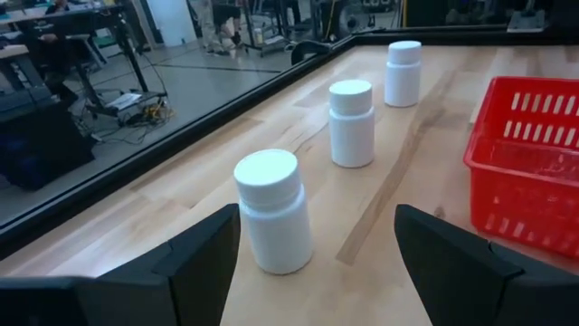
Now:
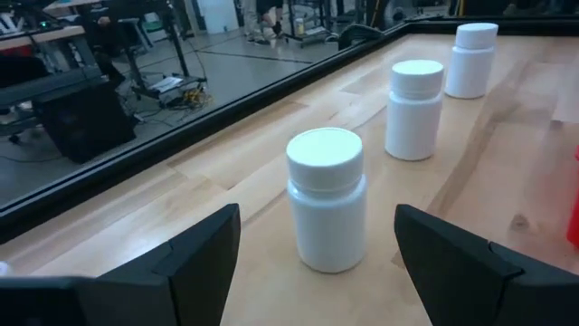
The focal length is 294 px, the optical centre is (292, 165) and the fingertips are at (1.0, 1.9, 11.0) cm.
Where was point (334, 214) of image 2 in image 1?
[279, 223]
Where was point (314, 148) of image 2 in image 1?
[256, 169]
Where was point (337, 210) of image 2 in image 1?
[281, 220]
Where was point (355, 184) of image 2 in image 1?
[295, 196]
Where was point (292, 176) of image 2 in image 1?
[241, 194]
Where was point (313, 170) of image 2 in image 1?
[256, 188]
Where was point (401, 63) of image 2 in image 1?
[338, 83]
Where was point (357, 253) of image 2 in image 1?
[305, 254]
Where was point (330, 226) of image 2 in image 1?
[277, 235]
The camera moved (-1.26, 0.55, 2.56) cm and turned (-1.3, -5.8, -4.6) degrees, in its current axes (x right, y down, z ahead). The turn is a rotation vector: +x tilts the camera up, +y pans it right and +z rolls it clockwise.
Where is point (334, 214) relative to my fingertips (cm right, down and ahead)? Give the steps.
Same point in image 1: (279, 223)
Lens distortion: small
With the camera's turn undone = (279, 223) rotated by (1.3, 5.8, 4.6) degrees = (304, 216)
Disparity in x = 304 - 334 = -30 px
Pixels from centre = 304 - 292 = 12 px
Depth = (focal length · move right - pixels from centre · move ahead) / disparity = (294 · (-1.26) - 12 · 2.56) / (-30) = (-370.44 - 30.72) / (-30) = -401.16 / (-30) = 13.4 cm
Right of the camera = (x - centre x) · depth / focal length = (334 - 292) · 13.4 / 294 = 1.9 cm
Down from the camera = (y - centre y) · depth / focal length = (214 - 165) · 13.4 / 294 = 2.2 cm
Offset = (right, down, depth) - fingertips = (1.9, 2.2, 13.4) - (1.0, 1.9, 11.0) = (0.9, 0.3, 2.4) cm
Would closing now pinch that exact spot? no
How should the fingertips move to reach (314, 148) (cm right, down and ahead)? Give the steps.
Same point in image 1: (256, 169)
Lens distortion: small
With the camera's turn undone = (256, 169) rotated by (1.3, 5.8, 4.6) degrees = (286, 161)
Disparity in x = 286 - 314 = -28 px
Pixels from centre = 286 - 292 = -6 px
Depth = (focal length · move right - pixels from centre · move ahead) / disparity = (294 · (-1.26) - (-6) · 2.56) / (-28) = (-370.44 - (-15.36)) / (-28) = -355.08 / (-28) = 12.7 cm
Right of the camera = (x - centre x) · depth / focal length = (314 - 292) · 12.7 / 294 = 1.0 cm
Down from the camera = (y - centre y) · depth / focal length = (148 - 165) · 12.7 / 294 = -0.7 cm
Offset = (right, down, depth) - fingertips = (1.0, -0.7, 12.7) - (1.0, 1.9, 11.0) = (0.0, -2.6, 1.7) cm
Would closing now pinch that exact spot? no
